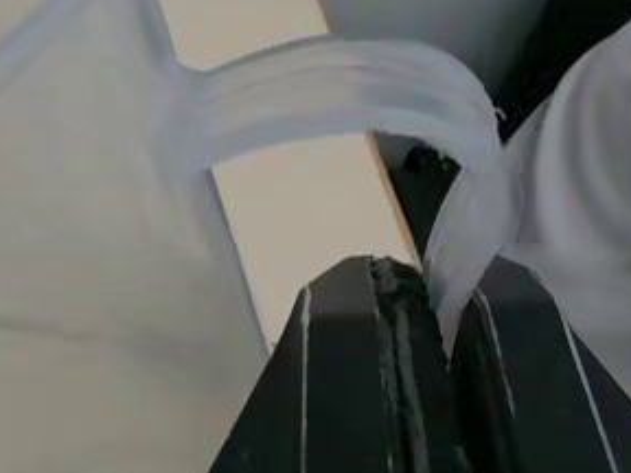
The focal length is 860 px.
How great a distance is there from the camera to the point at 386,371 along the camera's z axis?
6.9 cm

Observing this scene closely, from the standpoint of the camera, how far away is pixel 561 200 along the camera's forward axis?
58.5 cm

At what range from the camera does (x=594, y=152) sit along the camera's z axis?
568mm

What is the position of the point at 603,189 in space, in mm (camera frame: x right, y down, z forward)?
(192, -32, 565)

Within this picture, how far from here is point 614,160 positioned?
55.6cm

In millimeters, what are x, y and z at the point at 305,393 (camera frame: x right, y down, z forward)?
(-1, 12, 66)

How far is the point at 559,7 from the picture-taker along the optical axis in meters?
0.78

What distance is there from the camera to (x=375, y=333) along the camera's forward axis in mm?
71

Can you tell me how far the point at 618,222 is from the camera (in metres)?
0.56

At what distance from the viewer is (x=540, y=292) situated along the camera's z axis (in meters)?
0.07

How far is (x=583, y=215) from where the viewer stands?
1.889 ft

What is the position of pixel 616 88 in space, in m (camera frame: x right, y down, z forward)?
(0.197, -0.097, 0.552)
